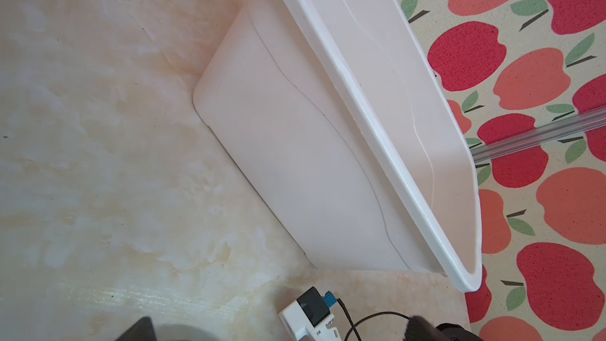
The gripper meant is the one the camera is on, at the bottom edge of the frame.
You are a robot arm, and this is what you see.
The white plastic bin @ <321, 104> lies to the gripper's right.
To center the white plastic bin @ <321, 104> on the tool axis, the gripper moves 3.1 centimeters to the right and 4.7 centimeters up.
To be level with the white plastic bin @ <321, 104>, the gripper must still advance 14.1 centimeters.
